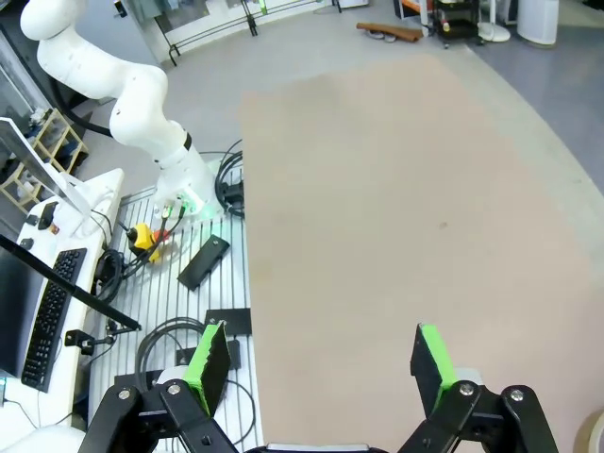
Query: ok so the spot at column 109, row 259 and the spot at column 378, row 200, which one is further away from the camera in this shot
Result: the spot at column 109, row 259
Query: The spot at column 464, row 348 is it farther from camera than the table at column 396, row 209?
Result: no
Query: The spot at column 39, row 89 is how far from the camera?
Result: 264.1 centimetres
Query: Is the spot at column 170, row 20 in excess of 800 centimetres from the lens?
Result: no
